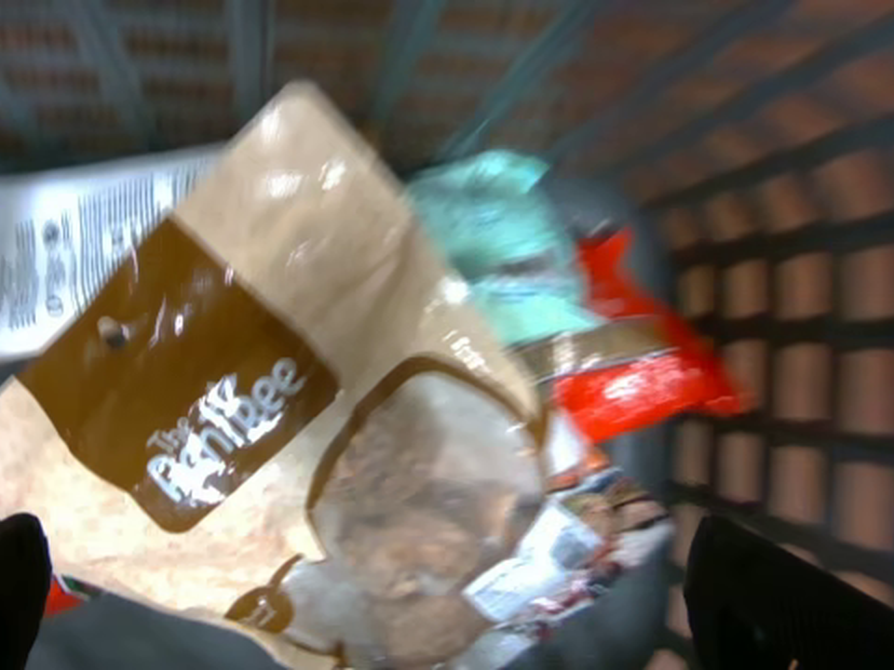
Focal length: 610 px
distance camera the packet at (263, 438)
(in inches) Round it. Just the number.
7
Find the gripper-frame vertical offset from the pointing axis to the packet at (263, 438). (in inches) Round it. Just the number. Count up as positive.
-1
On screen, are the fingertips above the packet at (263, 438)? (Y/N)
N
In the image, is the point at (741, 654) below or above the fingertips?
below
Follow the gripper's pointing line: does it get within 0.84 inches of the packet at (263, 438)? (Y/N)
N
